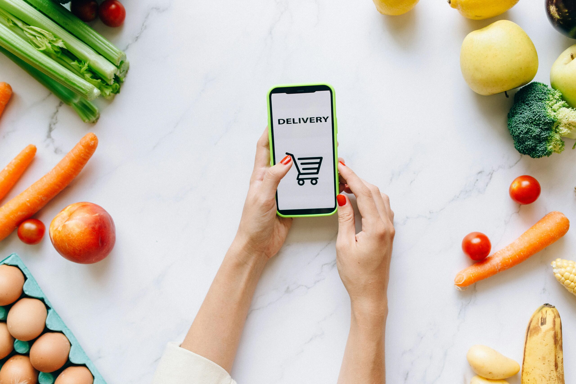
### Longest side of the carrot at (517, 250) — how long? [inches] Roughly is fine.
Somewhere around 6 in.

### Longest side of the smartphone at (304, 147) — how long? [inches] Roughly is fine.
Somewhere around 6 in.

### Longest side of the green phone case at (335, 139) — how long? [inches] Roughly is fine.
Somewhere around 6 in.

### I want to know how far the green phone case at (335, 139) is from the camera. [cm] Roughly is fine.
The depth is 51 cm.

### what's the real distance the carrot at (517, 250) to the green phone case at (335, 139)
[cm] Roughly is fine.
roughly 25 cm

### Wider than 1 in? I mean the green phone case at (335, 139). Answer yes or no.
yes

